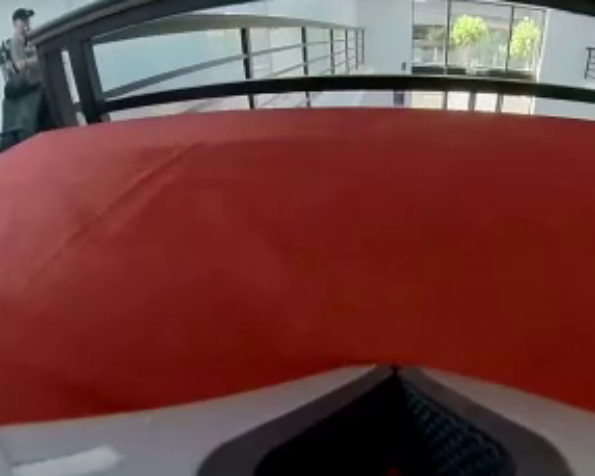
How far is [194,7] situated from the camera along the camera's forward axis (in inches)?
21.77

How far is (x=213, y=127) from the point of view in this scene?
461 mm

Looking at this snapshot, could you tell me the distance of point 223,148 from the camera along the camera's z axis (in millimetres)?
375

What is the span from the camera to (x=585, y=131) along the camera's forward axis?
31.6cm

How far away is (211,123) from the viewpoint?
0.48 metres

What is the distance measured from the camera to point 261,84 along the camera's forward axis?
0.63m
